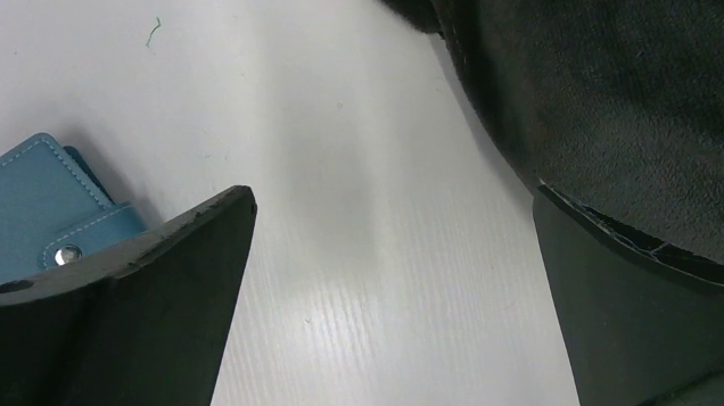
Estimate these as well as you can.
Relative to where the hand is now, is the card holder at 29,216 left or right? Left.
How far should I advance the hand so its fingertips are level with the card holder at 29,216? 2.7 centimetres.
